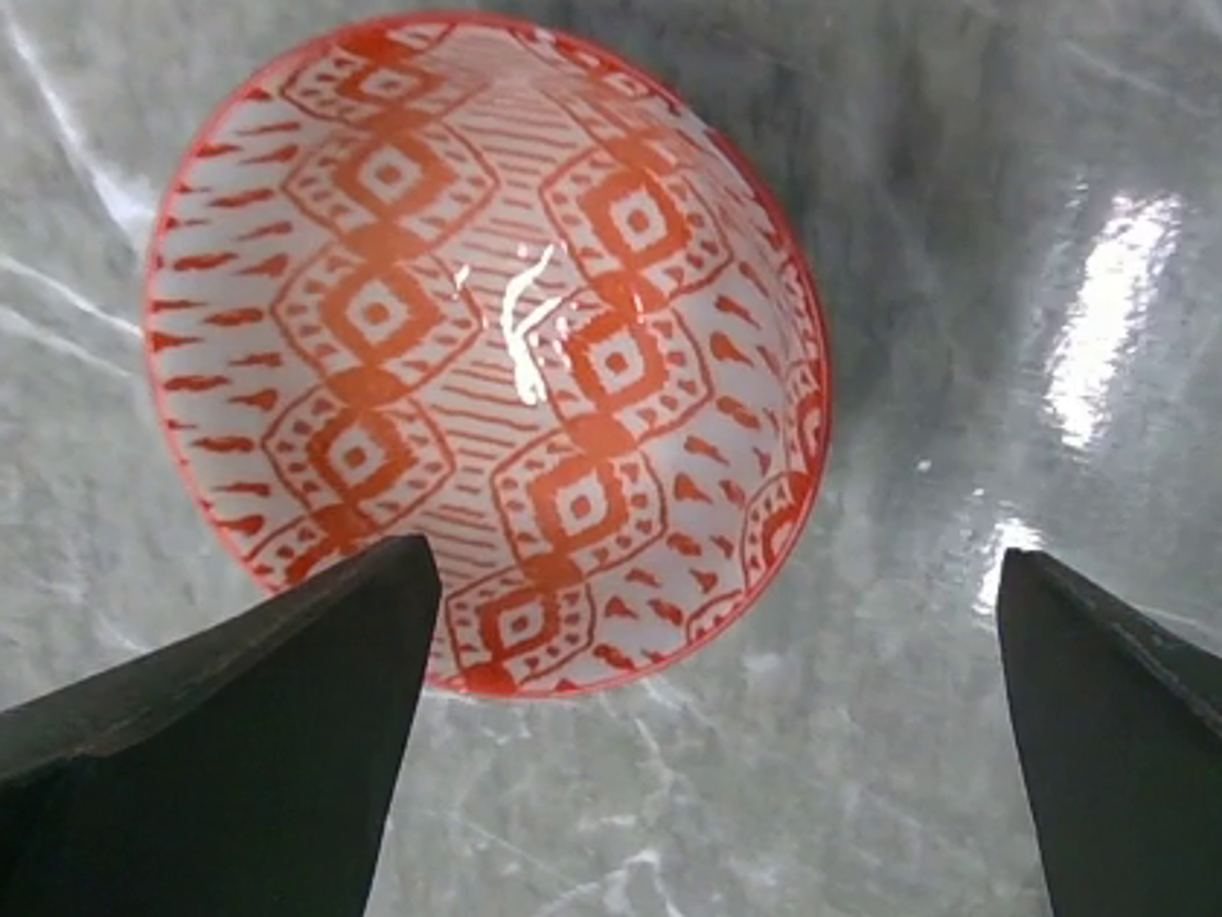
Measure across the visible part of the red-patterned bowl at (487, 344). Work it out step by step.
Physical size: about 11.7 cm
Edge pixels: (181, 168), (799, 534)
Size in the image = sqrt((799 - 181)^2 + (534 - 168)^2) = 718 px
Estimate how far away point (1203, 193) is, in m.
0.218
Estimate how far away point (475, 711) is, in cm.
27.8
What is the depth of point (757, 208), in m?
0.178
